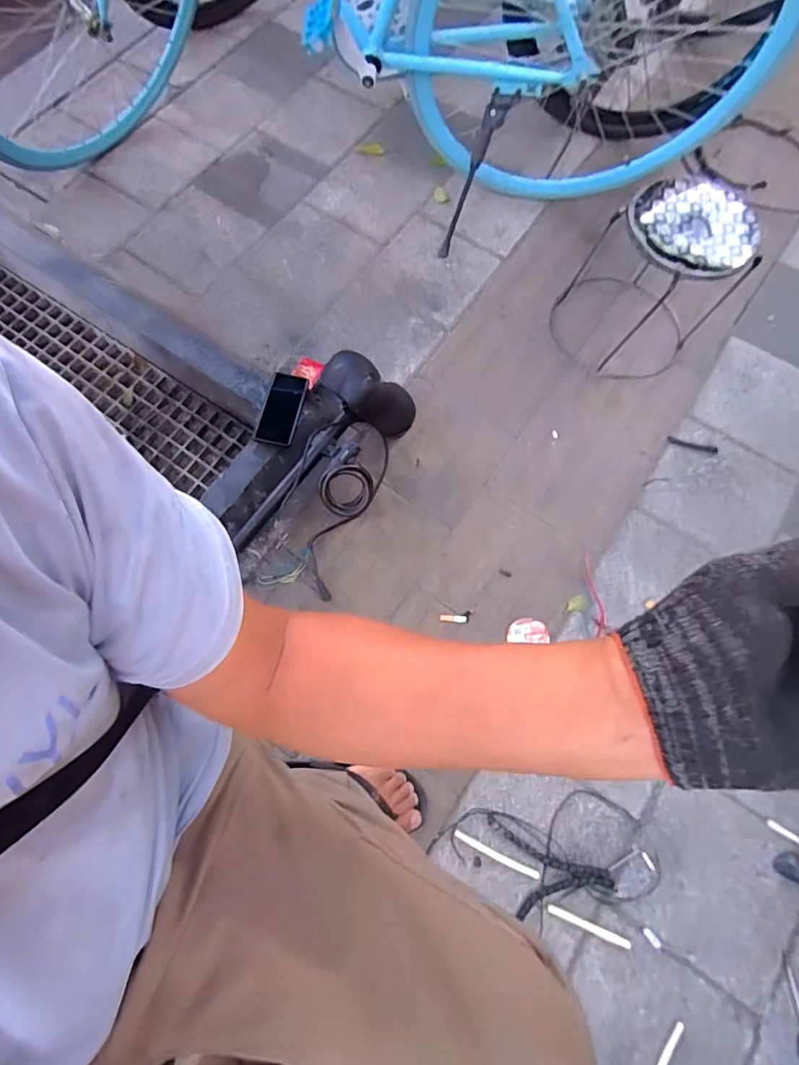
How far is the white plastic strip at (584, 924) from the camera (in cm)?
79.8
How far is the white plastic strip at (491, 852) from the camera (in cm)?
83.0
